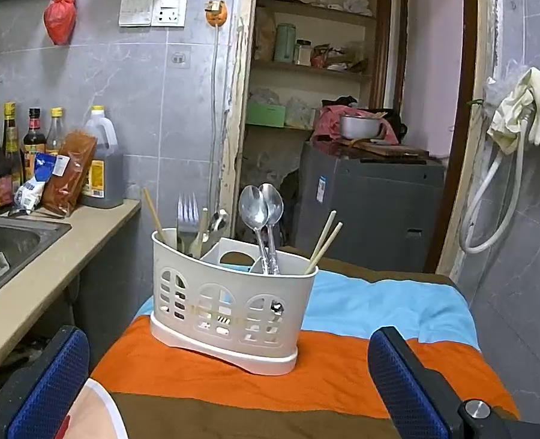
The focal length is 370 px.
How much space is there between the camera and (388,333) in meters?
0.106

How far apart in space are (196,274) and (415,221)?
124.6 cm

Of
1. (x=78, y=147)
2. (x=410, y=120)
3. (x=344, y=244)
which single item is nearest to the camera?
(x=78, y=147)

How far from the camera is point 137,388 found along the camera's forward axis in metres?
0.340

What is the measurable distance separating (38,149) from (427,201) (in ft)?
4.539

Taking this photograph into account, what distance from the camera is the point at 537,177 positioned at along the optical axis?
824mm

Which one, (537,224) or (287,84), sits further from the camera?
(287,84)

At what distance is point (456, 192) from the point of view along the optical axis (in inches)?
41.22

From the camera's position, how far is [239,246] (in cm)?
43.9

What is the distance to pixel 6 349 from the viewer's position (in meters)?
0.347

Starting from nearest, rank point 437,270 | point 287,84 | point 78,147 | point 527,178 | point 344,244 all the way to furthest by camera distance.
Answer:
1. point 78,147
2. point 527,178
3. point 437,270
4. point 344,244
5. point 287,84

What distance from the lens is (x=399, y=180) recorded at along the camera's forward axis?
1.361 meters

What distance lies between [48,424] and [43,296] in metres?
0.478

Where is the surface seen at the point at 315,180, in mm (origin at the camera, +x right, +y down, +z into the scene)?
(186, -158, 1500)

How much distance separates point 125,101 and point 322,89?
61.67 inches

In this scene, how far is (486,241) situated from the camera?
95.2cm

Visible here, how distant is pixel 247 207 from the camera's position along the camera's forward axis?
44.6cm

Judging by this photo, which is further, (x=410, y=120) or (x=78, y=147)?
(x=410, y=120)

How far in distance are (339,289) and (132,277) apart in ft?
2.206

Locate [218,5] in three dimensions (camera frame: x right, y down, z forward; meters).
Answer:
(-0.110, -0.515, 0.775)

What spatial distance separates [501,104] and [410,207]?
651 mm

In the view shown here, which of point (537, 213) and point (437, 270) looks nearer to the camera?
point (537, 213)

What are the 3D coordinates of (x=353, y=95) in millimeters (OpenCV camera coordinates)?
(532, -773, 2181)
